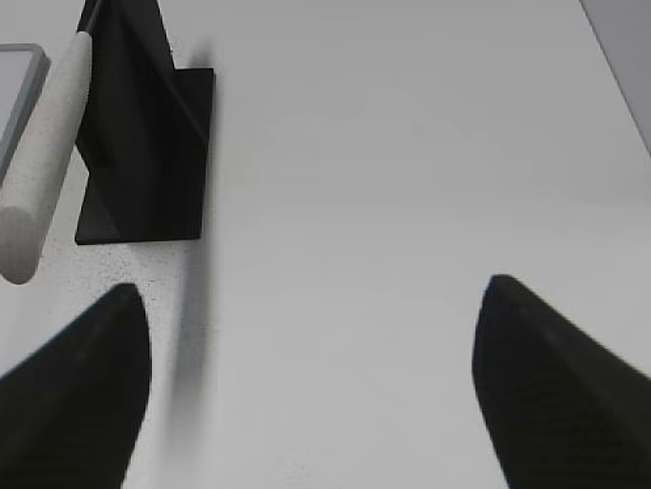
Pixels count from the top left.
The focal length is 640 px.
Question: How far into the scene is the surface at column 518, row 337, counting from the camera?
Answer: roughly 10.3 centimeters

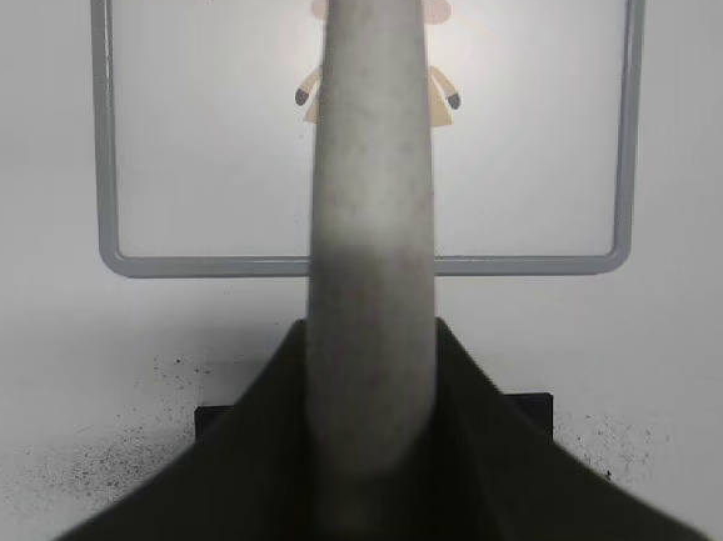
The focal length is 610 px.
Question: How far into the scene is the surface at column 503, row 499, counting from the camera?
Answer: roughly 6.5 centimeters

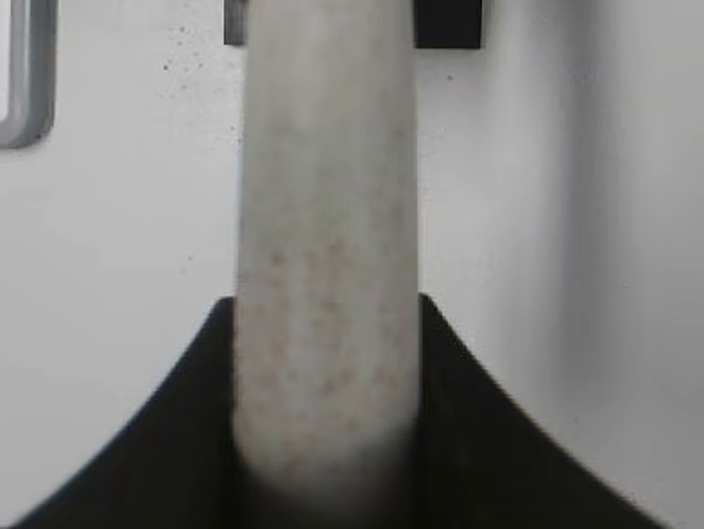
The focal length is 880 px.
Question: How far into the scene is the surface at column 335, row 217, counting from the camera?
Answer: roughly 9.0 centimeters

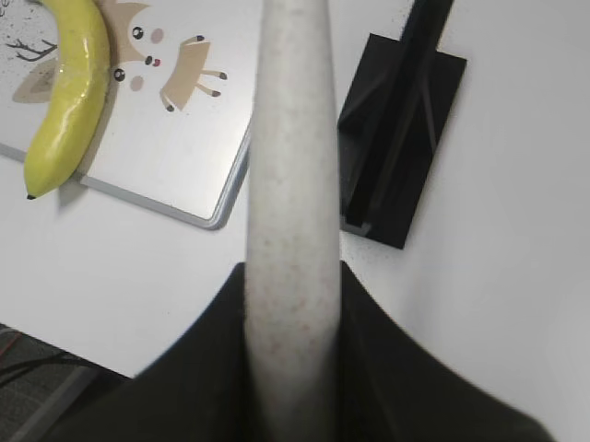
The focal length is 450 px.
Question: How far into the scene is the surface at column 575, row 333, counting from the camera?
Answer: roughly 31.7 centimeters

